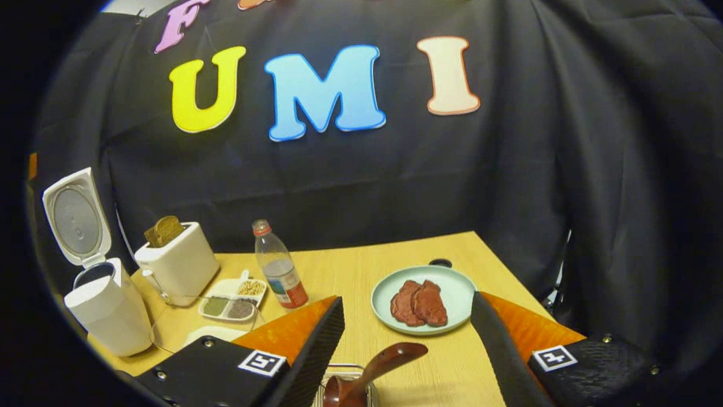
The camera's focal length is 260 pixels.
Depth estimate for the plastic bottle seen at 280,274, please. 0.409 meters
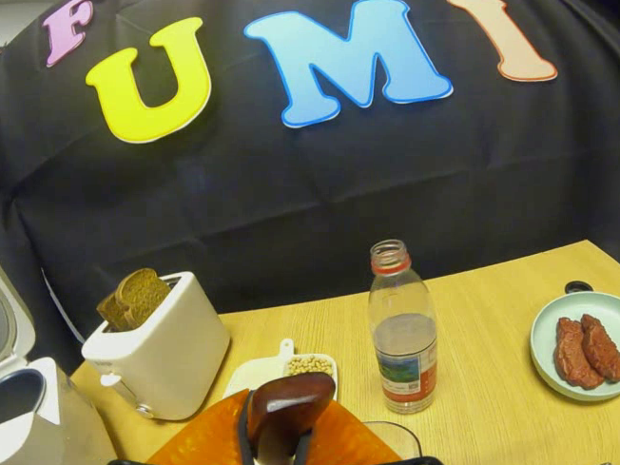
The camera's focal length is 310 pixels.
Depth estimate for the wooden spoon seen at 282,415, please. 0.081 meters
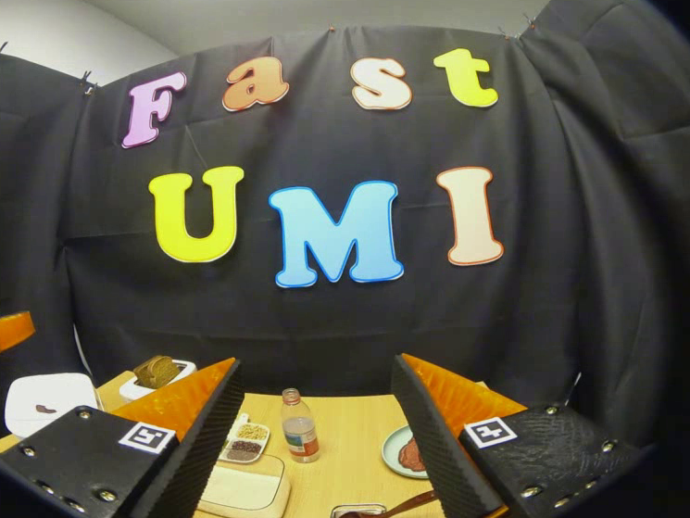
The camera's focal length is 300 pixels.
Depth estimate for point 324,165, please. 0.793 meters
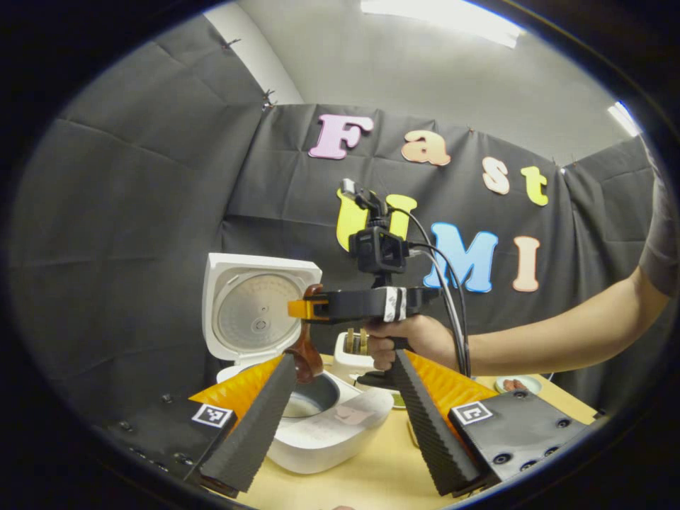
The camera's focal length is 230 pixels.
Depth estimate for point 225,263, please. 0.325 meters
